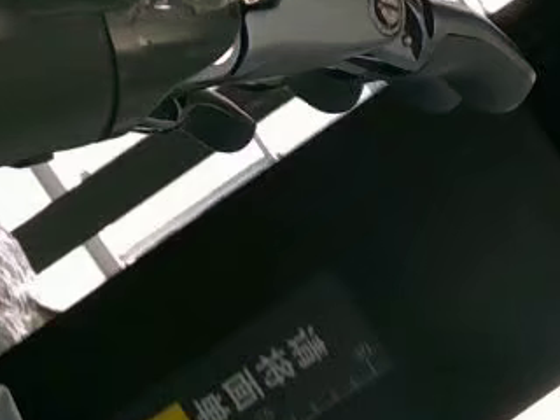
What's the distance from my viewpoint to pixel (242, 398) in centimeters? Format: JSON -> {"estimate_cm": 25.8}
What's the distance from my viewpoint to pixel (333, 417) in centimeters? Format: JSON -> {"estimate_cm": 25.4}
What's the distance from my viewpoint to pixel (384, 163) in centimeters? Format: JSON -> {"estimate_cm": 26.0}
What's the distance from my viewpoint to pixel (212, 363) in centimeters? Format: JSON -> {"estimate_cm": 26.1}
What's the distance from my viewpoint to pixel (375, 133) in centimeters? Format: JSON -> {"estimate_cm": 26.2}
